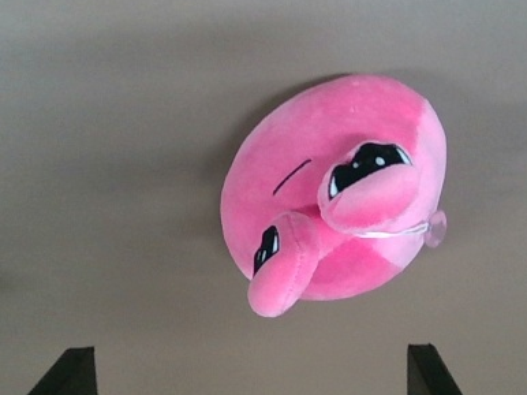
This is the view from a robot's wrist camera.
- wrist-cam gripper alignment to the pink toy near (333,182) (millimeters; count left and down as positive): (-38, -32)
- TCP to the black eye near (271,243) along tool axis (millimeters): 145
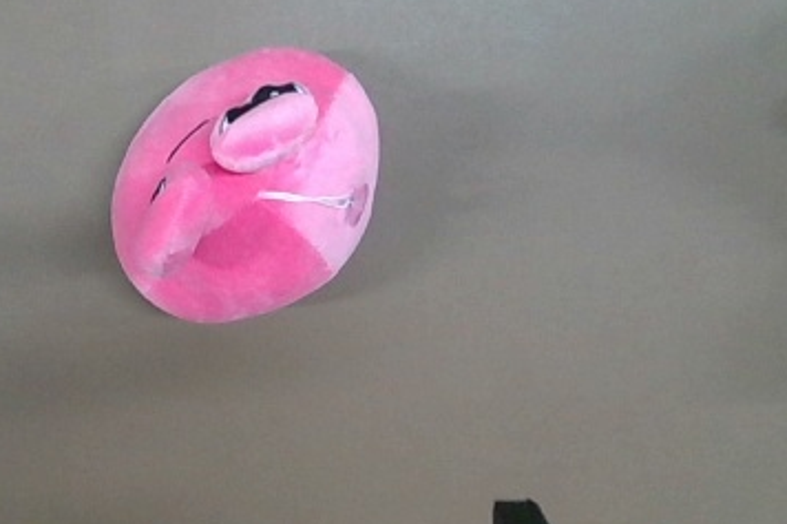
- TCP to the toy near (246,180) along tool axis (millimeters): 297
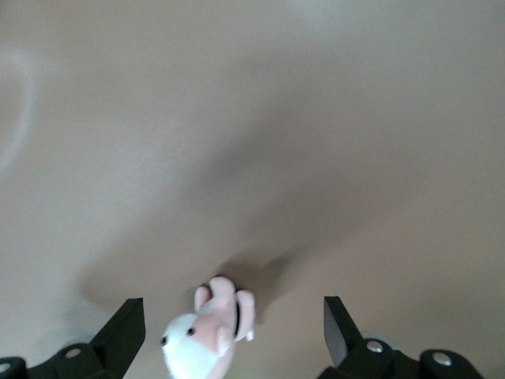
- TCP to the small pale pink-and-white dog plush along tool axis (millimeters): 270
